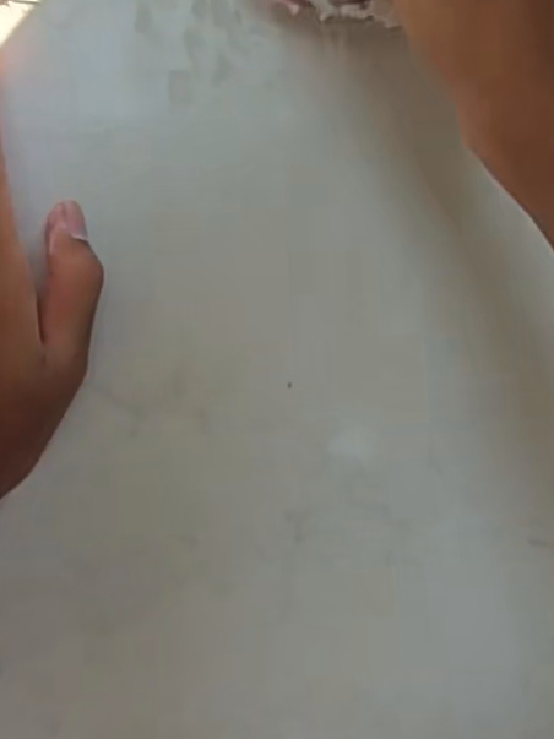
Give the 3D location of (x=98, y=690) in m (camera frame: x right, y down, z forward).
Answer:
(-0.072, 0.130, 0.370)

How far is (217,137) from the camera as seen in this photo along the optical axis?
12.64 inches

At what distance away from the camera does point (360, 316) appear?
0.356 meters

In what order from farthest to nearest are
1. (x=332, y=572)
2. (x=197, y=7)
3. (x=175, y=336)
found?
(x=332, y=572), (x=175, y=336), (x=197, y=7)

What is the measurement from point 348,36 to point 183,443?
175 millimetres

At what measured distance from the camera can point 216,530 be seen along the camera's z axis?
0.362 m

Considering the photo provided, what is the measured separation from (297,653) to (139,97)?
0.815 feet

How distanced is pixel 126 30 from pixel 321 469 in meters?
0.194

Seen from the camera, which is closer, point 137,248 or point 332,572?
point 137,248

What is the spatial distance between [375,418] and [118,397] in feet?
0.361

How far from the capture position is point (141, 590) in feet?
1.187

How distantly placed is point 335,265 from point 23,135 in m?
0.130

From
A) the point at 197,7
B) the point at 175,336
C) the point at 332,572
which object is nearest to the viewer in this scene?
the point at 197,7

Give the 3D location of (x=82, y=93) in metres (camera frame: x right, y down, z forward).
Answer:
(-0.070, -0.099, 0.301)

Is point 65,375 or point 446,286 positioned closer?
point 65,375

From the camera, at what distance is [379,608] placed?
1.304 ft

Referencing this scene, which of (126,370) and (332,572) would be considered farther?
(332,572)

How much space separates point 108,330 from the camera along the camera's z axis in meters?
0.327

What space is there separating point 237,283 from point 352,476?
0.101 meters

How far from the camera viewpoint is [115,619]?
0.362m

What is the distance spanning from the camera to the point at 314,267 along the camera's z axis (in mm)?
346

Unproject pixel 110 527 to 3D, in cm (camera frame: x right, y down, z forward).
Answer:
(-6.6, 6.2, 35.1)

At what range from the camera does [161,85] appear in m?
0.309
